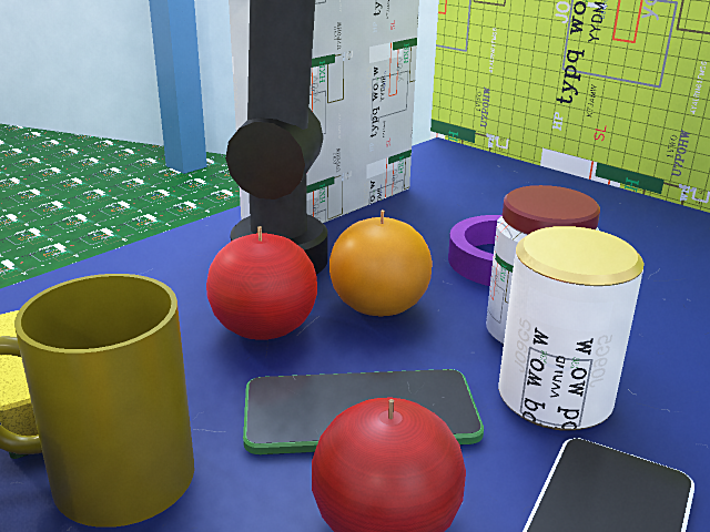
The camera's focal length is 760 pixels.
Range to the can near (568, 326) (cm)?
43.6
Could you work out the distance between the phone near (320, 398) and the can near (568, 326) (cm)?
16.1
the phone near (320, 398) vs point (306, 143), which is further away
point (306, 143)
